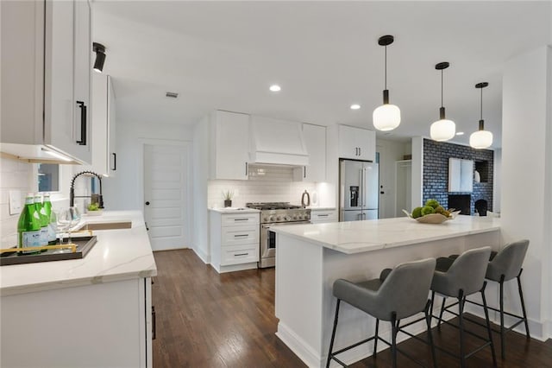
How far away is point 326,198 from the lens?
5.36 metres

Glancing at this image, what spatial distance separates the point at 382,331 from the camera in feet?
7.17

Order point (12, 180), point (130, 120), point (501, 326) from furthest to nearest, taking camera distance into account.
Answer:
point (130, 120)
point (501, 326)
point (12, 180)

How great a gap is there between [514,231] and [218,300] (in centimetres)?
296

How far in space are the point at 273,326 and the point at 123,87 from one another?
3.11 m

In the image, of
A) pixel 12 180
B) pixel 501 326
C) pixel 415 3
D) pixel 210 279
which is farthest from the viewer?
pixel 210 279

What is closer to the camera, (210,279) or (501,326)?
(501,326)

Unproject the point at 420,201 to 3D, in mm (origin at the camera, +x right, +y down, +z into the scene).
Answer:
(3217, 394, 6129)

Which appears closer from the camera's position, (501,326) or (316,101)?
(501,326)

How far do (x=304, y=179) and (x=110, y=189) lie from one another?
348 centimetres

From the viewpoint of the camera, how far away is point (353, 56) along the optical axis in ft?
8.11

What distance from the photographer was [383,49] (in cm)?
235

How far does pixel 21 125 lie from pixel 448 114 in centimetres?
512

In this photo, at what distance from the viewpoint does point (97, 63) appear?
230cm

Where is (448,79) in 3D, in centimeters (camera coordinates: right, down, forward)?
(186, -113, 298)

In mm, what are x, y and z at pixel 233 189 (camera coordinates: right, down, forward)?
(-748, 98, 4820)

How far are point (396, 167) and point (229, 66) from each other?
18.8 ft

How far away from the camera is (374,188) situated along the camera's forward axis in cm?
551

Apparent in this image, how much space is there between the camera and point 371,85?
3213 mm

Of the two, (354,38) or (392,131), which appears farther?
(392,131)

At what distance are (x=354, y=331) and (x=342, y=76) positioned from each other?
2.41 metres

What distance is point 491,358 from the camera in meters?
2.05

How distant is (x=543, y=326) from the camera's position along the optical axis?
2.32 meters
